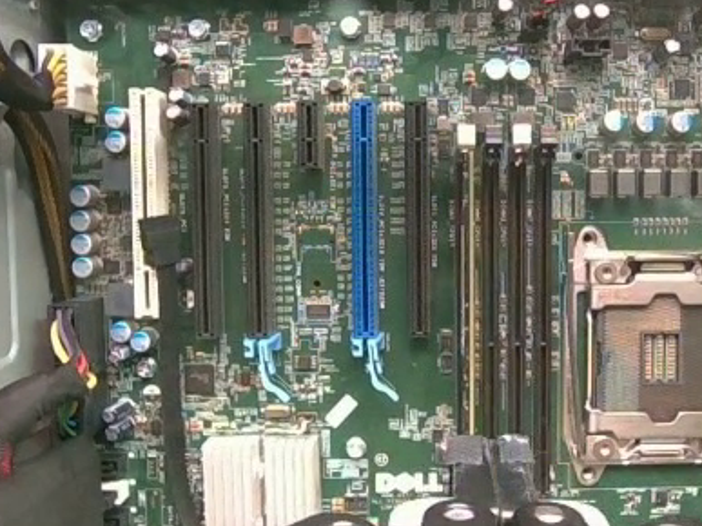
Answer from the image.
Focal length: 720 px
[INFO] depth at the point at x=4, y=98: 0.23 metres.
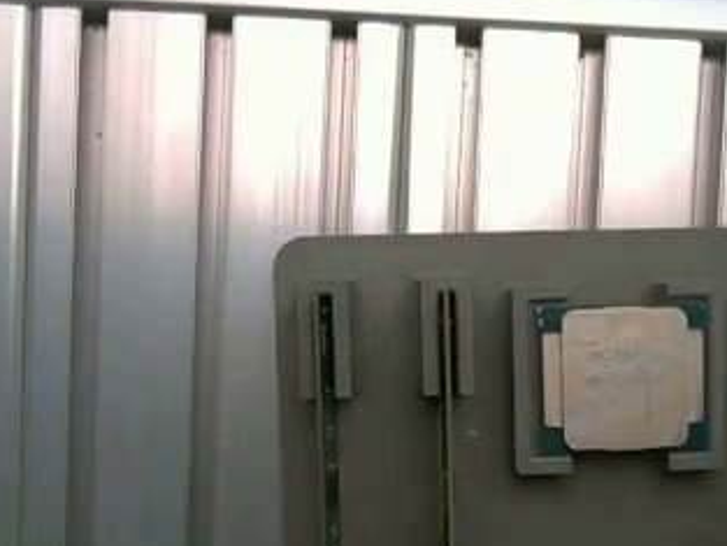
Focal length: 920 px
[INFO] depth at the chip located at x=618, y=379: 0.27 metres.
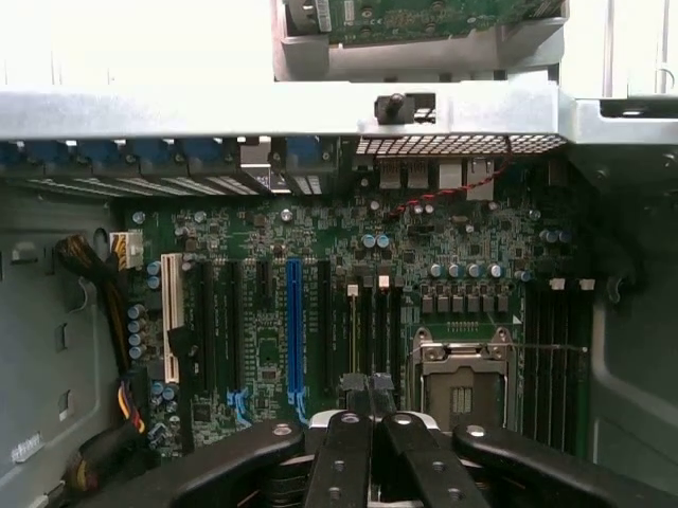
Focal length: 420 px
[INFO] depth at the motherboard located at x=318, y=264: 0.28 metres.
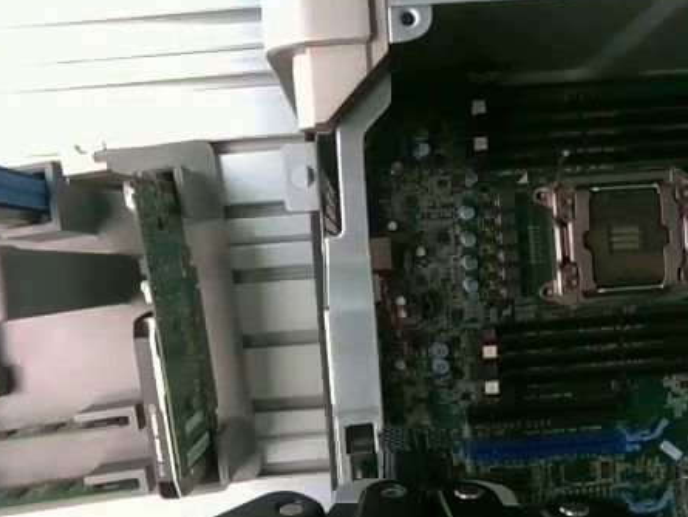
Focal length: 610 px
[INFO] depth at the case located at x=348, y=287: 0.21 metres.
